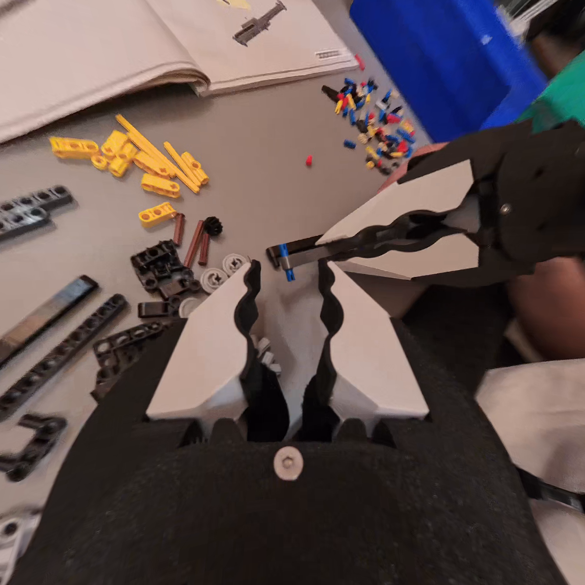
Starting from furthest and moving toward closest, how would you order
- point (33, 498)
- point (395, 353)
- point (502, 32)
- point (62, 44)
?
point (502, 32), point (62, 44), point (33, 498), point (395, 353)

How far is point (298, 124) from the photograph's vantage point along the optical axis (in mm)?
259

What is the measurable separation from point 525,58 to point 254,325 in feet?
2.06

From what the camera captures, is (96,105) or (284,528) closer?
(284,528)

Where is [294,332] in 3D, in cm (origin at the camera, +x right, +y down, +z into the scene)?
(0.2, 3.0, 18.6)

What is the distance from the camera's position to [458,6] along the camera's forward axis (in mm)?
298

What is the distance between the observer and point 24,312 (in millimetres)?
123

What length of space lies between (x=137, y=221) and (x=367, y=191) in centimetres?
23.0

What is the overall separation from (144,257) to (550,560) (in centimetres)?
17.9

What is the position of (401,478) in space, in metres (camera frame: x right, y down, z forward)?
(0.021, 0.036, 0.048)

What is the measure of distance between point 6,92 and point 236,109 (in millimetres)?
152

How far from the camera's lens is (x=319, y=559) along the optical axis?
3.8 cm

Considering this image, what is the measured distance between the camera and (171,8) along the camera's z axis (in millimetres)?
222

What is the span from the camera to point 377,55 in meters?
0.39

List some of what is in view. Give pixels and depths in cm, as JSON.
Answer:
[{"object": "blue pin", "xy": [291, 274], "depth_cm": 16.0}]

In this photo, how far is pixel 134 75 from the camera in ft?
0.54

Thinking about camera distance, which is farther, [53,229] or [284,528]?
[53,229]

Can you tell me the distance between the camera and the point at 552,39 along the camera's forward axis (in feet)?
6.83
